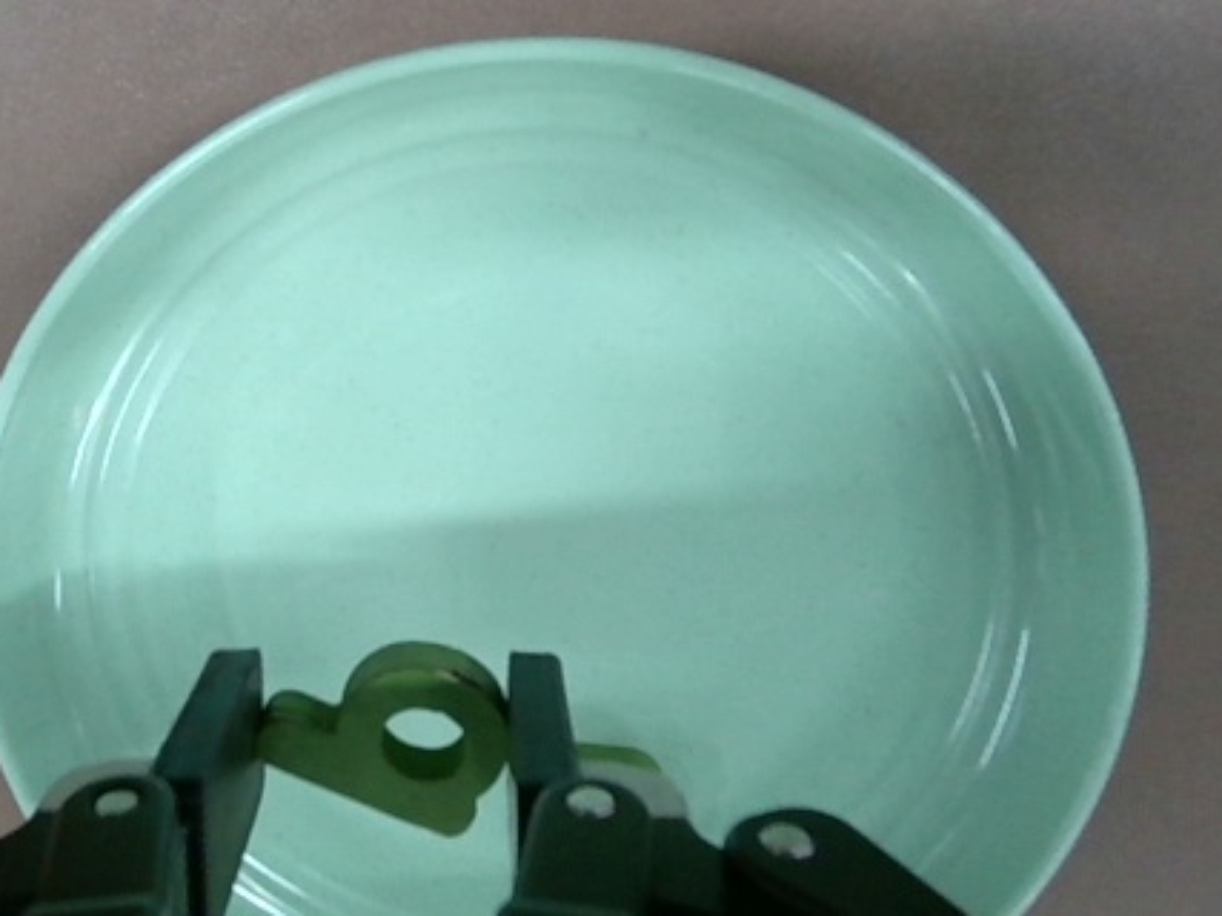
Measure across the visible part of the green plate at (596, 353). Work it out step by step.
Physical size ≈ 18.6 cm
Edges: (1, 381), (1139, 528)
Size in pixels = √((1139 - 1)² + (528 - 381)²) = 1147 px
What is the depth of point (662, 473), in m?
0.20
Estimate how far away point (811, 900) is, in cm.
10.0
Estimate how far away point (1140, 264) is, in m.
0.20
